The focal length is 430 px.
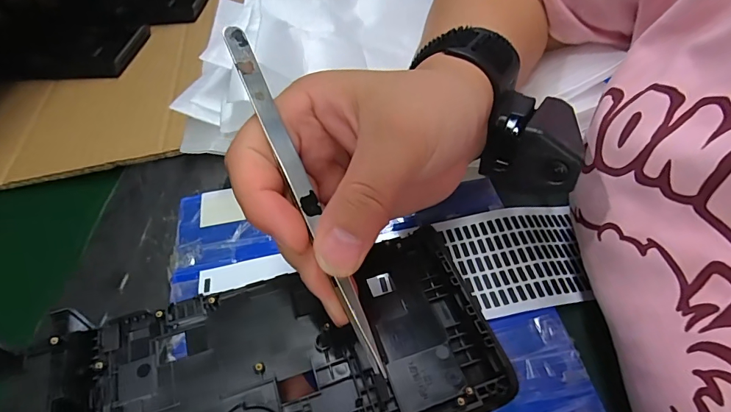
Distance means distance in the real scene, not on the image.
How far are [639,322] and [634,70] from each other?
0.397 ft

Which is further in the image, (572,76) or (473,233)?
(572,76)

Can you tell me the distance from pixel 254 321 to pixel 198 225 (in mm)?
129

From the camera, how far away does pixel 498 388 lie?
14.8 centimetres

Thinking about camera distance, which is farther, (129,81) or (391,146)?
(129,81)

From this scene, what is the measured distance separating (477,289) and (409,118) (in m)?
0.127

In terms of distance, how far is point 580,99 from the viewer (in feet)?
0.920

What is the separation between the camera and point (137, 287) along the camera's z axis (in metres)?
0.254

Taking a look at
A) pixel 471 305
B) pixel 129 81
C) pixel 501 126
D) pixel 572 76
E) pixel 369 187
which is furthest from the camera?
pixel 129 81

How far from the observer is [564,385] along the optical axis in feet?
0.678

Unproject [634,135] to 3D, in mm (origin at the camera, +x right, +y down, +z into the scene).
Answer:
(123, -32, 195)

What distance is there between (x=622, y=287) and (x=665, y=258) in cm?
2.4

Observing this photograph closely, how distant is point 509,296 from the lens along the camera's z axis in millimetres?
233

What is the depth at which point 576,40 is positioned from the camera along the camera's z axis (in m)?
0.296

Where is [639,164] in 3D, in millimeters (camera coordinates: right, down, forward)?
(122, -19, 189)

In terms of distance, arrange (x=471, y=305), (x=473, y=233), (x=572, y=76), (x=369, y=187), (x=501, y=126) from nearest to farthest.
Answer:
(x=369, y=187) < (x=471, y=305) < (x=501, y=126) < (x=473, y=233) < (x=572, y=76)

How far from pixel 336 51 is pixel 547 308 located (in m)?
0.210

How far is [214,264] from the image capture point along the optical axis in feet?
0.831

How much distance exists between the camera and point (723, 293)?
0.508ft

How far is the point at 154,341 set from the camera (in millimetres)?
158

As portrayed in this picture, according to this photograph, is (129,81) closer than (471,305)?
No

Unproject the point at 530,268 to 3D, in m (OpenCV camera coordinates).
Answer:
(0.094, 0.036, 0.243)

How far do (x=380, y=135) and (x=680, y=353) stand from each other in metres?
0.140
